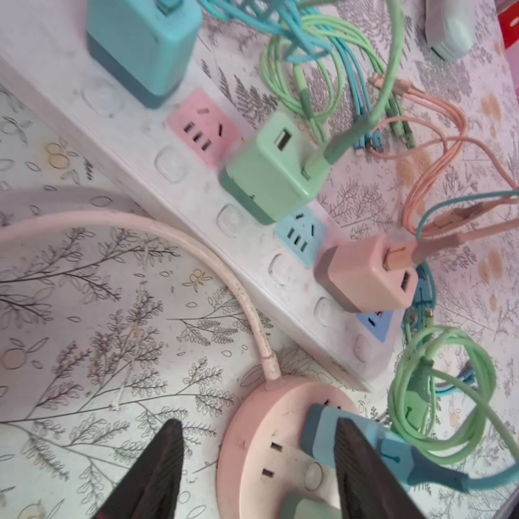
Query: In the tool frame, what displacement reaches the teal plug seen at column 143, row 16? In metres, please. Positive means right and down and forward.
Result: [-0.043, -0.114, 0.082]
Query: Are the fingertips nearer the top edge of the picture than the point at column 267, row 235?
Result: nope
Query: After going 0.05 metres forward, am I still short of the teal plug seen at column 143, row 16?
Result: yep
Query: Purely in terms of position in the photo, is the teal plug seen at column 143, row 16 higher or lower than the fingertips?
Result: higher
